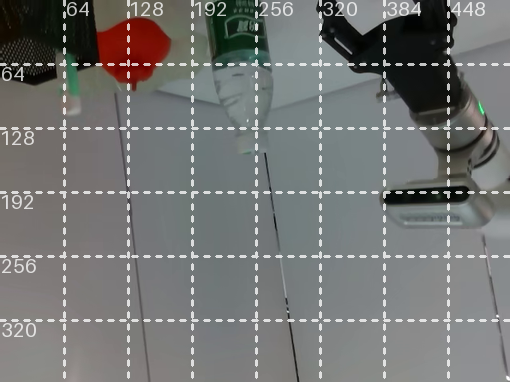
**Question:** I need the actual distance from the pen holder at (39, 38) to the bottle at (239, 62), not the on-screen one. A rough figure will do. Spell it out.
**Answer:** eight inches

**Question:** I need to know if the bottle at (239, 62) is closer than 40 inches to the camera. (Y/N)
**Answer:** Y

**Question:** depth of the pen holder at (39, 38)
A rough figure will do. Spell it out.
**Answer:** thirteen inches

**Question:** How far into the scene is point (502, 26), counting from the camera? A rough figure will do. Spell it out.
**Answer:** thirty inches

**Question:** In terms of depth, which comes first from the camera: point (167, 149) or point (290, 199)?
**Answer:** point (167, 149)

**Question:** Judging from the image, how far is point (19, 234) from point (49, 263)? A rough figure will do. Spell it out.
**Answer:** two inches

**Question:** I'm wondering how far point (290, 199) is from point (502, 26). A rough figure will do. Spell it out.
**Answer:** twenty inches

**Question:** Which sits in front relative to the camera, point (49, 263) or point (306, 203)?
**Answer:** point (49, 263)

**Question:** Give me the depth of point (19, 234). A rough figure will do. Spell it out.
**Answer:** twenty-three inches

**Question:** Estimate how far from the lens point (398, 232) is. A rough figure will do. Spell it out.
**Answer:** thirty-seven inches

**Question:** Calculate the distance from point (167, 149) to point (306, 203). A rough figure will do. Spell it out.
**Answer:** fourteen inches

